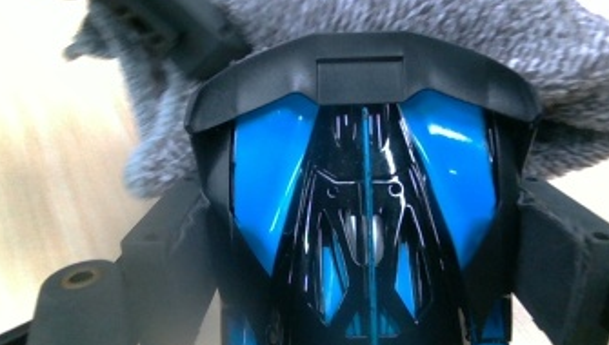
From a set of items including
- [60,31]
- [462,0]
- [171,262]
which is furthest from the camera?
[60,31]

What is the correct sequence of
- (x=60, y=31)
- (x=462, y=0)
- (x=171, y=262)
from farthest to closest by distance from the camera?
(x=60, y=31)
(x=462, y=0)
(x=171, y=262)

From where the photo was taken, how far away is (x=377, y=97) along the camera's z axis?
0.234 ft

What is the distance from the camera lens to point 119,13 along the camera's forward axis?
0.103 metres

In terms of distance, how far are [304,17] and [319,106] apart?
45 millimetres

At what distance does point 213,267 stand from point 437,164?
4.8cm

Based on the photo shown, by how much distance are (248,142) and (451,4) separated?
0.065 meters

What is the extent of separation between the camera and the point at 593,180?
188mm

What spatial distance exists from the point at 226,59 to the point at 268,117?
4.2 cm

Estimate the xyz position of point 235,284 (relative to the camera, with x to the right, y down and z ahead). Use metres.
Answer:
(-0.013, 0.021, 0.077)

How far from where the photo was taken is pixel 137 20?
0.105 m

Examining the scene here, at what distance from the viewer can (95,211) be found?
199 mm

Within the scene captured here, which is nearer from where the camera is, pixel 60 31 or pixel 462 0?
pixel 462 0

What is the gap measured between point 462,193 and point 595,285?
0.082ft

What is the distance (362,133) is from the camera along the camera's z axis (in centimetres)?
7.5

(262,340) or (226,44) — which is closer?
(262,340)

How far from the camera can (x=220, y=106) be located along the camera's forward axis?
0.248 feet

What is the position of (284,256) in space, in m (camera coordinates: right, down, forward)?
(-0.004, 0.016, 0.077)

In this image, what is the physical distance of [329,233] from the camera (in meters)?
0.076

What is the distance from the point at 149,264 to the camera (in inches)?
2.36

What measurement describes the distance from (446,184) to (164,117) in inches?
3.46

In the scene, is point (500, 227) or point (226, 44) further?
point (226, 44)

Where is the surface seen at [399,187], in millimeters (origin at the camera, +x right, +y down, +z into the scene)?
(18, 3, 74)
